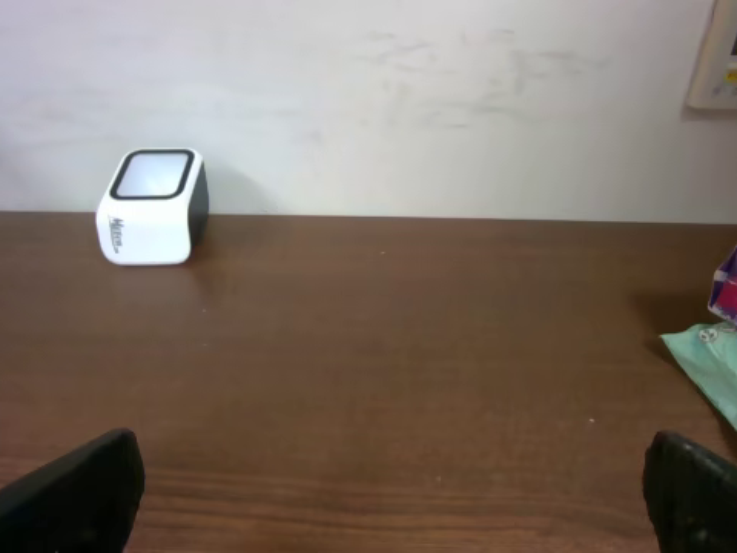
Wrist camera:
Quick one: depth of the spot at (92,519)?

3.3 inches

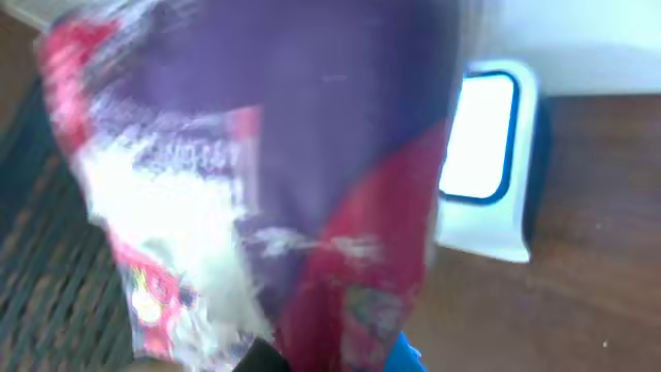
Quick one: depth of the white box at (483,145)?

8.8 inches

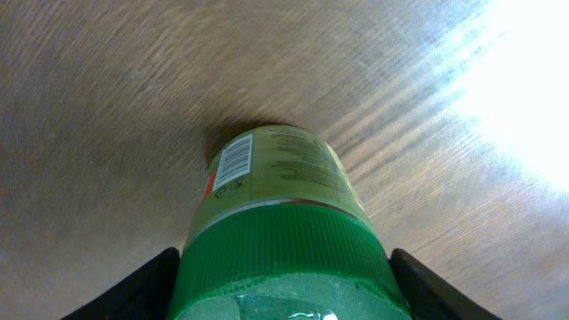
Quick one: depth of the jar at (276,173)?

3.6 inches

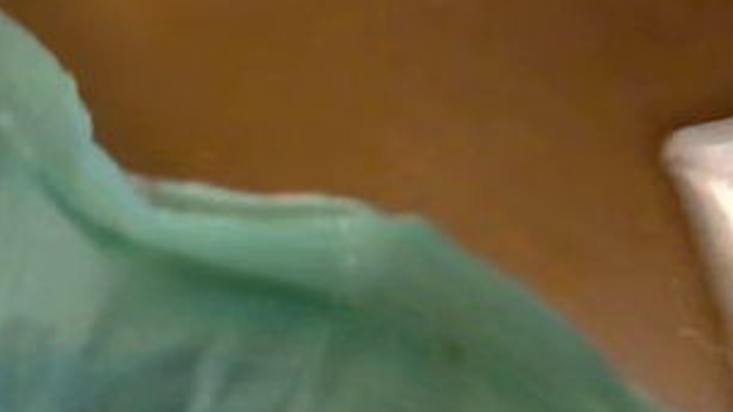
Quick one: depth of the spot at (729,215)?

9.3 inches

